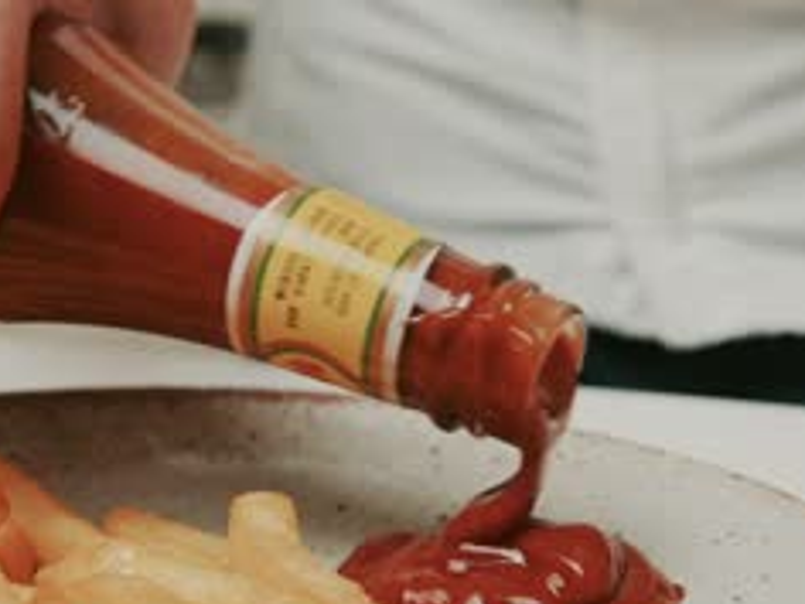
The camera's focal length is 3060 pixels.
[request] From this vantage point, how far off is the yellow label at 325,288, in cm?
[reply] Its depth is about 47.6 centimeters.
